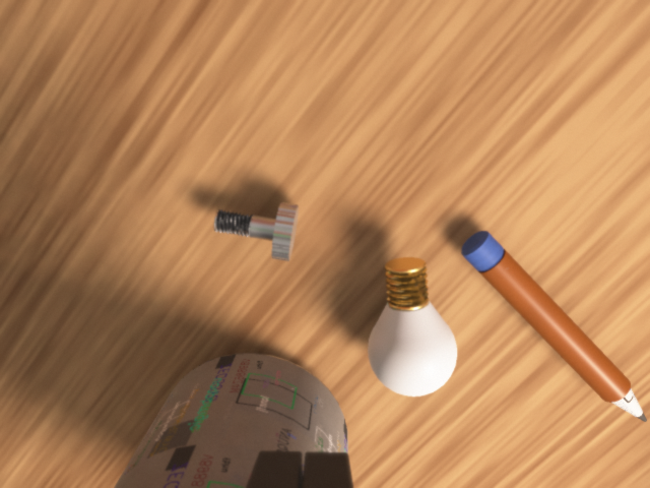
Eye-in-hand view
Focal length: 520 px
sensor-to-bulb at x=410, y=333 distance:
16.7 centimeters
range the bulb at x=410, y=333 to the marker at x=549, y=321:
5.1 centimeters
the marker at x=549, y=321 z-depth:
17.8 centimeters
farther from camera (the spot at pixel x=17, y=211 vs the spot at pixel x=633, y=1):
the spot at pixel x=17, y=211
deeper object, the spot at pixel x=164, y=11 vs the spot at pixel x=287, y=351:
the spot at pixel x=287, y=351
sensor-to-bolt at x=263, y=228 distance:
17.2 centimeters
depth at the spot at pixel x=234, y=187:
18.3 centimeters
